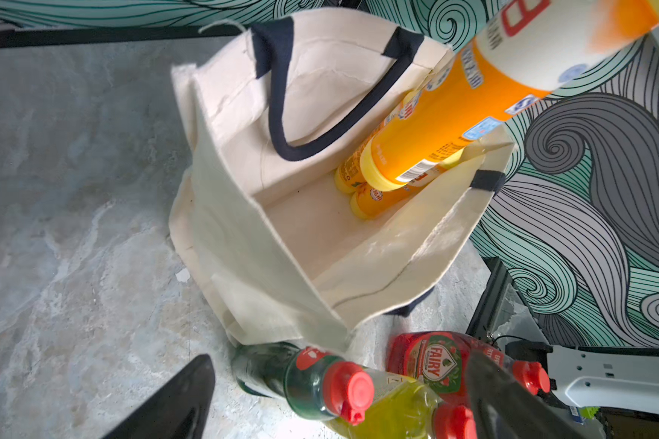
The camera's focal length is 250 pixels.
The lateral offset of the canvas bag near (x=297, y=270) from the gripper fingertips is 0.019 m to the left.
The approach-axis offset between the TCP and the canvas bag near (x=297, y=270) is 0.029 m.
